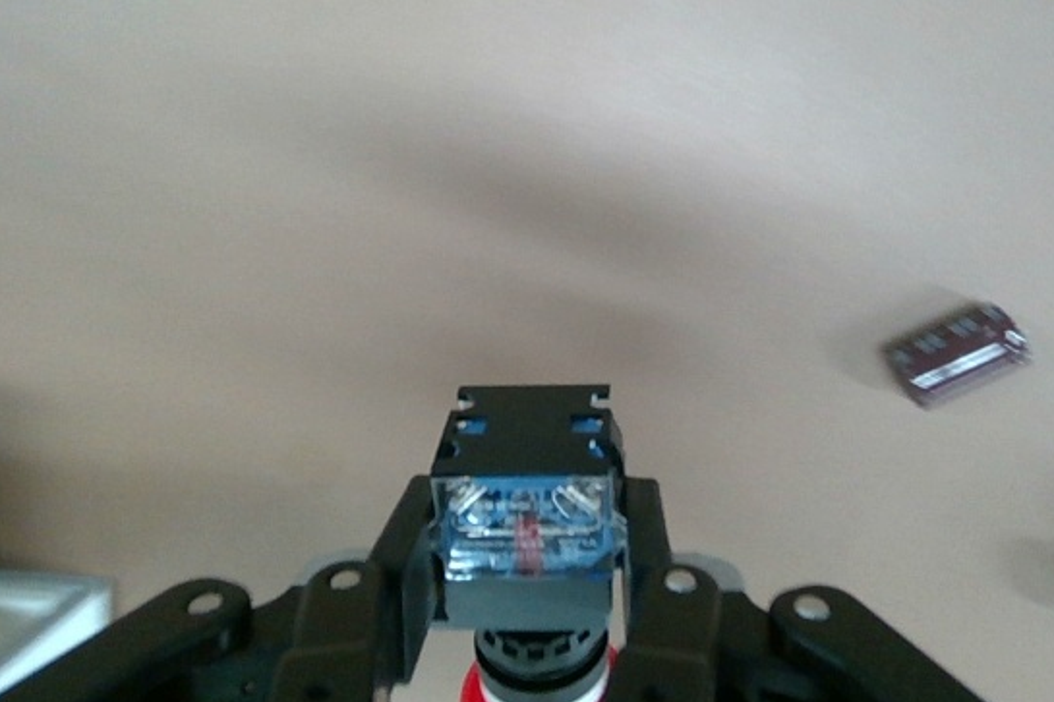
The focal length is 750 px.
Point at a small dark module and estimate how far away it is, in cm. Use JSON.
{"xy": [958, 351], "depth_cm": 32.9}
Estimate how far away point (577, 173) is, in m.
0.351
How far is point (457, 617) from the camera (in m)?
0.141
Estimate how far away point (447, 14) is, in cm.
34.3
